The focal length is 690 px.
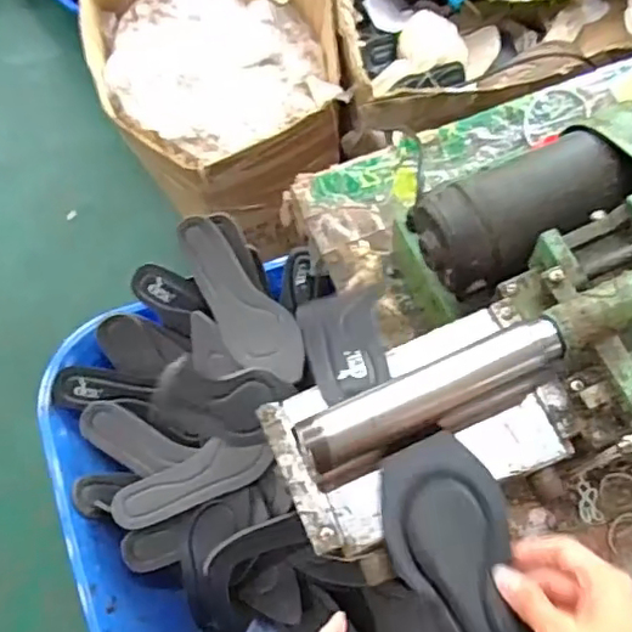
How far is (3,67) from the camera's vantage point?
5.557 feet

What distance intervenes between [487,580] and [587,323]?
17.5 cm

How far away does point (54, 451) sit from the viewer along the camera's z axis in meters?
0.809

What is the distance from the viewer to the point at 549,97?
32.69 inches

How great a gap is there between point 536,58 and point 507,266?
873mm

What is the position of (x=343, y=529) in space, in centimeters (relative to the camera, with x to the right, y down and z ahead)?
(1.9, 14.3, 44.1)

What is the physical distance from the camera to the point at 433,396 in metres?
0.431

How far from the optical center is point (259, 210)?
124.8 cm

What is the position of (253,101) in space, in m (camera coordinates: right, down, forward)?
(-0.101, -0.354, 1.220)

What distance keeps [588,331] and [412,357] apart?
0.396 feet

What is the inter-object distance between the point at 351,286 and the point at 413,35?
68.8 cm

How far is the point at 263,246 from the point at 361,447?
88.5 cm

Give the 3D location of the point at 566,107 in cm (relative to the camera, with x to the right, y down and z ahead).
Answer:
(29.6, -23.9, 82.7)

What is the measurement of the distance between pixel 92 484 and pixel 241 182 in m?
0.579

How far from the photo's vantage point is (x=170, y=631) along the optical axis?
2.638ft

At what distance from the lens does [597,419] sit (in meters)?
0.454

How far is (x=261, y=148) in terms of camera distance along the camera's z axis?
1.152 meters

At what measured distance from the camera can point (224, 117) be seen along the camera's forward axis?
1.200m
